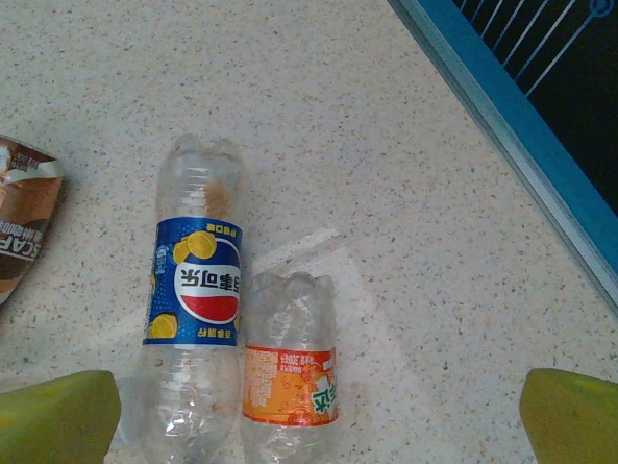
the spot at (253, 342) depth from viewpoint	243 millimeters
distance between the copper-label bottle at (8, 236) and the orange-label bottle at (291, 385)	209 millimeters
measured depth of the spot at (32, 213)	278 millimeters
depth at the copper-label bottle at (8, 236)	267 millimeters
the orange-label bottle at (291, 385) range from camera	226 millimeters
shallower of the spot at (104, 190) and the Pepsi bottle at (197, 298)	The Pepsi bottle at (197, 298)
